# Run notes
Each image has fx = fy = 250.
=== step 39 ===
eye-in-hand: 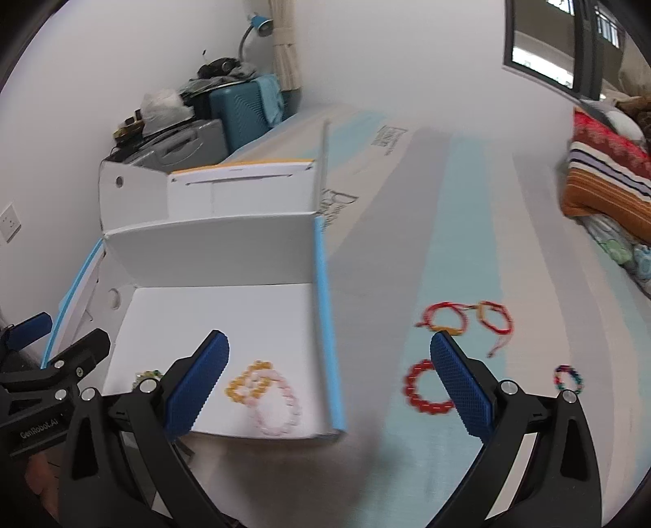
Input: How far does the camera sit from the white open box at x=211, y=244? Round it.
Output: About 12 in.
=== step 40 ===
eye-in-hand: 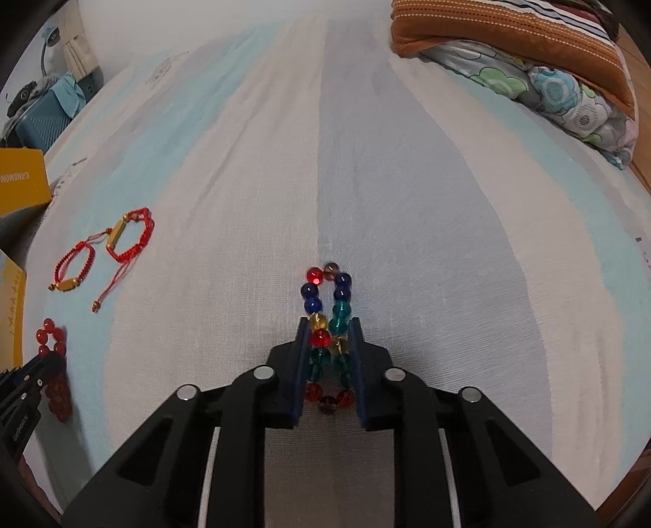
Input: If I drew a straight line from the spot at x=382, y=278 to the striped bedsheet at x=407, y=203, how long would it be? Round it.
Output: About 3 in.
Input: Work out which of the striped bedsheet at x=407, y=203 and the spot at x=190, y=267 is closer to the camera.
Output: The spot at x=190, y=267.
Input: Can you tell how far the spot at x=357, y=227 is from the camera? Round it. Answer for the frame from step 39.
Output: About 19 in.
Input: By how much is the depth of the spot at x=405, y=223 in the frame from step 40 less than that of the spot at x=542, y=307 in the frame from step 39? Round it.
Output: 6 in.
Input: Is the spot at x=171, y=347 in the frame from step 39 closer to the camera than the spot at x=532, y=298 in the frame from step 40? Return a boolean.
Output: False
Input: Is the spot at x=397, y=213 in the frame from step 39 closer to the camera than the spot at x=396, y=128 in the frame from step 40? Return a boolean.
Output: False
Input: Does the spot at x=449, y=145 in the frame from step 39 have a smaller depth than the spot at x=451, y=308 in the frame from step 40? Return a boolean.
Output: False
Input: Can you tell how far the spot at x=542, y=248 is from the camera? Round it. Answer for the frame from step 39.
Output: About 18 in.
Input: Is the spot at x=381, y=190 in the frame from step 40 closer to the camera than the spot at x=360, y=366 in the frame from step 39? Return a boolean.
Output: True
